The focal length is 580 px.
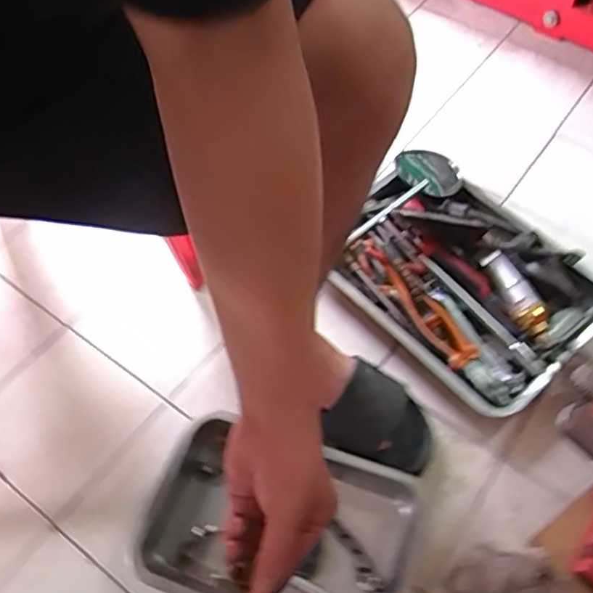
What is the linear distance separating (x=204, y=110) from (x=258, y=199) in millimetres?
54

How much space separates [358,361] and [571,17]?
2.980 ft

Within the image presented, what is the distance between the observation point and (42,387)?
81.0 centimetres

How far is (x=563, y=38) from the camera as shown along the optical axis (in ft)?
3.993

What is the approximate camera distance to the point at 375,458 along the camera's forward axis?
705 millimetres

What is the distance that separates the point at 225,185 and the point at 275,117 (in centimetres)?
4.7

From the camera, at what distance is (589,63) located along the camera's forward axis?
3.850 feet

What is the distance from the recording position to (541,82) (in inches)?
48.45

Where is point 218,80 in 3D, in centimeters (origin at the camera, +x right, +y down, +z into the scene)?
(-3.9, -11.0, 30.2)

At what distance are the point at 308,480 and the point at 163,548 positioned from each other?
1.234ft

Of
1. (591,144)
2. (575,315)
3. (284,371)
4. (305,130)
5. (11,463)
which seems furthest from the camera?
(591,144)

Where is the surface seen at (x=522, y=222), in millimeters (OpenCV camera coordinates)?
(365, -118, 935)

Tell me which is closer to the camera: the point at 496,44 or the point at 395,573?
the point at 395,573

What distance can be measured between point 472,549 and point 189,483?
1.144 feet

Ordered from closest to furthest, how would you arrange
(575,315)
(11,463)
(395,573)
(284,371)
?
(284,371)
(395,573)
(11,463)
(575,315)

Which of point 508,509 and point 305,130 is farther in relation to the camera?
point 508,509

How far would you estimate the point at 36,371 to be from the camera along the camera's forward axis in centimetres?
82.5

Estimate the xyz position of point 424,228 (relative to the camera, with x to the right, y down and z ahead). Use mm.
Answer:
(197, -102, 888)

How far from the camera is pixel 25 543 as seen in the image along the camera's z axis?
685 millimetres

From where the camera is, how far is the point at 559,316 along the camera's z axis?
0.874 m

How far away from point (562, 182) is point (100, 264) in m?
0.815

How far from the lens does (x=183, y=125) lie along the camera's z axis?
0.320 m
